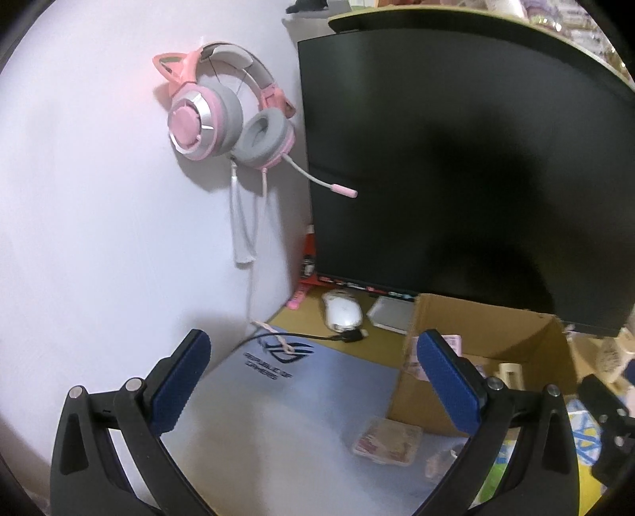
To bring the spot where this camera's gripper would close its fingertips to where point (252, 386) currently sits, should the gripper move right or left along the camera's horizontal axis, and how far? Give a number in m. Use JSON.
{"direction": "left", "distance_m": 0.088}

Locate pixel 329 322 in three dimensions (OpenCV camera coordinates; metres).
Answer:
(0.027, 0.109, 0.425)

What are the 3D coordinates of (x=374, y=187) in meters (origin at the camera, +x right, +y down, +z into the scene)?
(0.074, -0.090, 0.286)

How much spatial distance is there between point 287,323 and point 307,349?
8.2 cm

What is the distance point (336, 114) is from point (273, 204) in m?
0.238

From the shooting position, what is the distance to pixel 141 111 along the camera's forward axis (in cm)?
19.9

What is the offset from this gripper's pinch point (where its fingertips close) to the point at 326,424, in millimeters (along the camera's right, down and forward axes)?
(16, 168, 124)

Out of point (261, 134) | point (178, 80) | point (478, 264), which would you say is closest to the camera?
point (178, 80)

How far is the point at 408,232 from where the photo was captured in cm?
29.4

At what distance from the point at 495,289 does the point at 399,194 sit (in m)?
0.187

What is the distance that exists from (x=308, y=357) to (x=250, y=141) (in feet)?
1.106

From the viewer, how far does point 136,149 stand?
0.212 metres

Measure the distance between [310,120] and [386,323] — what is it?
34.2 centimetres

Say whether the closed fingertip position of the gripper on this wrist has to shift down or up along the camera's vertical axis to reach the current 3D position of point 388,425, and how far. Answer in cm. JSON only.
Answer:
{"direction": "down", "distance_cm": 15.3}

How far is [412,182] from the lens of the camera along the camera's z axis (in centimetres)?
26.1

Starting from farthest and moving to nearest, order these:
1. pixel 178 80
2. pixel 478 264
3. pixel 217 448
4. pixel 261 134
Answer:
pixel 261 134 → pixel 478 264 → pixel 217 448 → pixel 178 80

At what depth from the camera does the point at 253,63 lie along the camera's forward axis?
0.933 feet

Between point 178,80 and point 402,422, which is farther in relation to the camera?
point 402,422

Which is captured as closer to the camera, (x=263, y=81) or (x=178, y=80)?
(x=178, y=80)

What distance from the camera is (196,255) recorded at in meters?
0.326

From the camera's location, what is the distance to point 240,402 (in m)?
0.282

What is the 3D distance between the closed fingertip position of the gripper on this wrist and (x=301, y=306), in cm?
36.6

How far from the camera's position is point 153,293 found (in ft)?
0.886

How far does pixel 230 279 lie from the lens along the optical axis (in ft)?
1.288

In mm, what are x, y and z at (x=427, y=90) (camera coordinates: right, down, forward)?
(122, -184, 198)

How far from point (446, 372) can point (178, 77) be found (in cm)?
34.0
